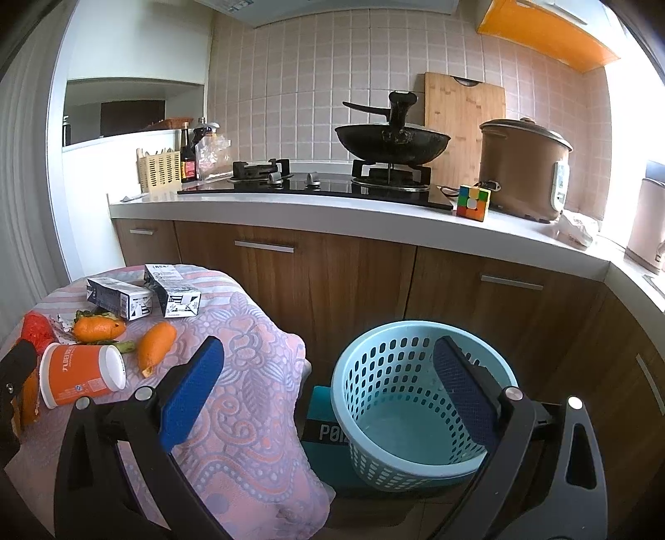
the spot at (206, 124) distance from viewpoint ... 923 millimetres
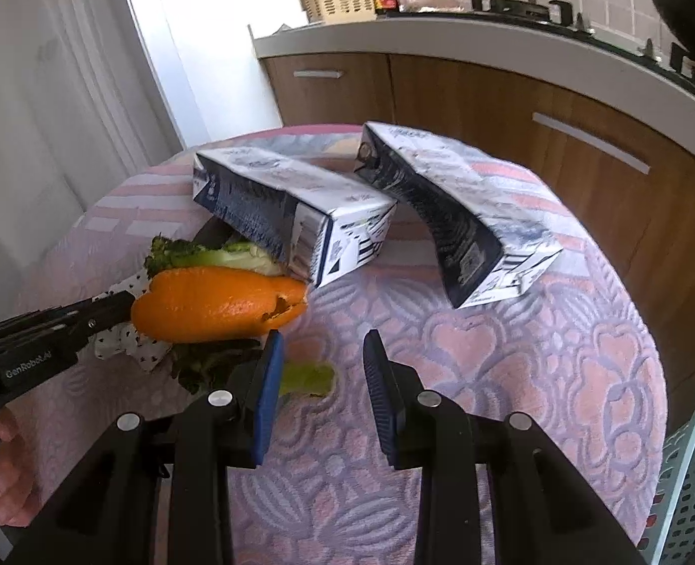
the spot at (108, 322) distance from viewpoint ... 134 millimetres
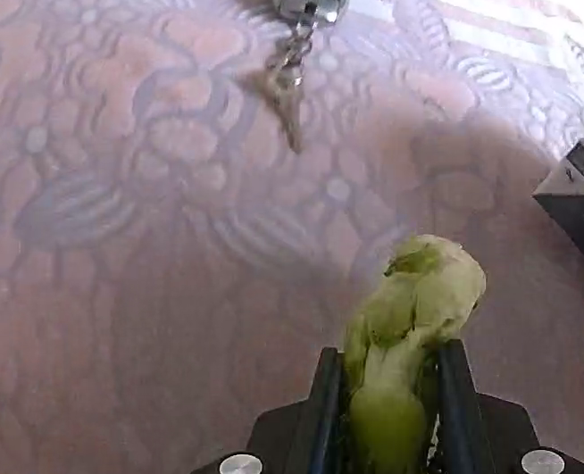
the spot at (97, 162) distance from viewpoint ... 160 millimetres
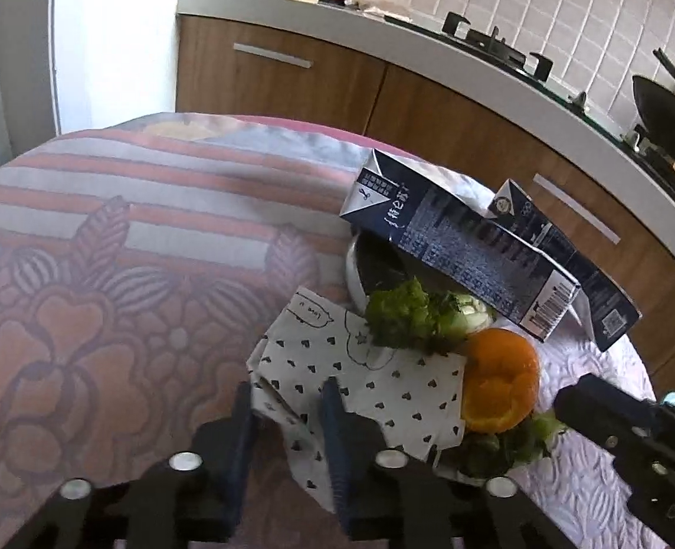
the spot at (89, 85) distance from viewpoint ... 415 millimetres
